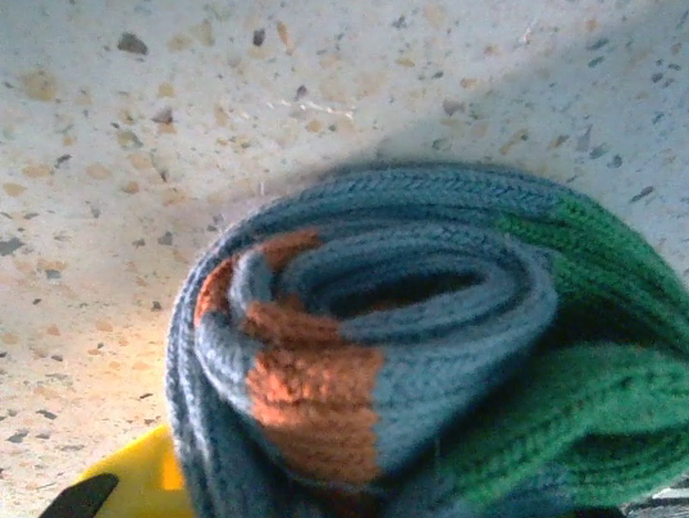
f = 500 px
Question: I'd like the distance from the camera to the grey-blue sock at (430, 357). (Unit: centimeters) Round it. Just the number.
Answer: 6

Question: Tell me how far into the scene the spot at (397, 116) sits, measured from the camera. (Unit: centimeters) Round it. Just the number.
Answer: 7

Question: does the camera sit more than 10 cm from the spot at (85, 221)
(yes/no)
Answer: No

